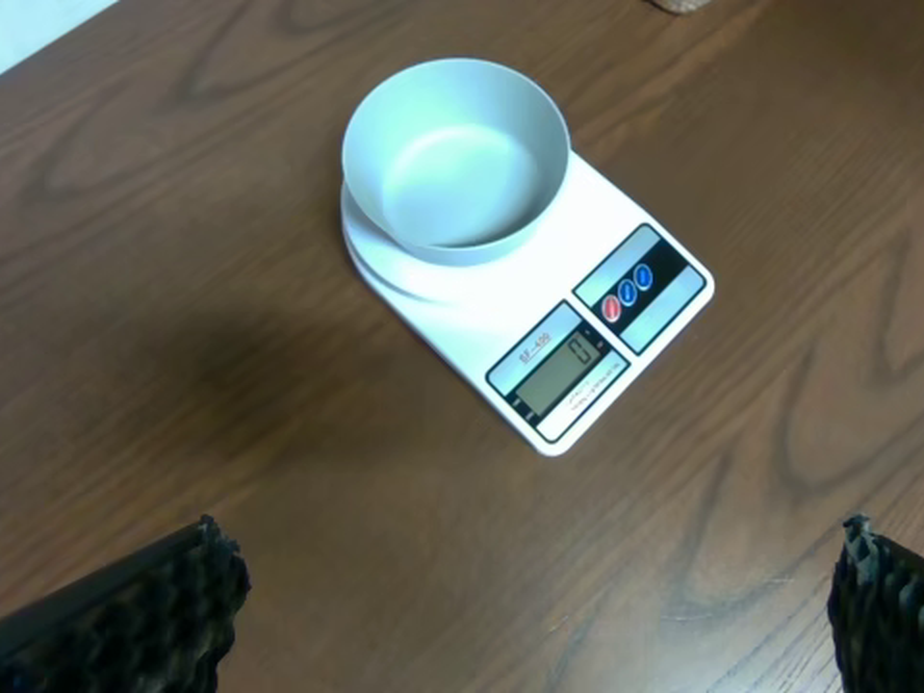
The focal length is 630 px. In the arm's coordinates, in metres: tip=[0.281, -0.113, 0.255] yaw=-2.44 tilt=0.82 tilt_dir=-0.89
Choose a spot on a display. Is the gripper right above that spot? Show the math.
Display: at (578, 355)
Spot straight below the gripper: (527, 577)
Offset right in the picture: about 0.027 m
Offset up in the picture: about 0.121 m
Picture right, in the arm's axes = (cos(yaw), sin(yaw)) = (cos(-2.44), sin(-2.44)) = (-0.764, -0.645)
Picture up, in the arm's axes = (-sin(yaw), cos(yaw)) = (0.645, -0.764)
Move = offset right * picture right + offset up * picture up = 0.027 * (-0.764, -0.645) + 0.121 * (0.645, -0.764) = (0.057, -0.110) m
New position = tip + move = (0.281, -0.113) + (0.057, -0.110) = (0.338, -0.223) m
Length of the move = sqrt(0.057^2 + (-0.110)^2) = 0.124 m
Lined up (within 0.02 m)? 0.124 >= 0.02, so no
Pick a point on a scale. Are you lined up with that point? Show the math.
Scale: at (547, 320)
Spot straight below the gripper: (527, 577)
Offset right in the picture: about 0.009 m
Offset up in the picture: about 0.141 m
Picture right, in the arm's axes = (cos(yaw), sin(yaw)) = (cos(-2.44), sin(-2.44)) = (-0.764, -0.645)
Picture up, in the arm's axes = (-sin(yaw), cos(yaw)) = (0.645, -0.764)
Move = offset right * picture right + offset up * picture up = 0.009 * (-0.764, -0.645) + 0.141 * (0.645, -0.764) = (0.084, -0.114) m
New position = tip + move = (0.281, -0.113) + (0.084, -0.114) = (0.365, -0.227) m
Length of the move = sqrt(0.084^2 + (-0.114)^2) = 0.142 m
Lined up (within 0.02 m)? 0.142 >= 0.02, so no
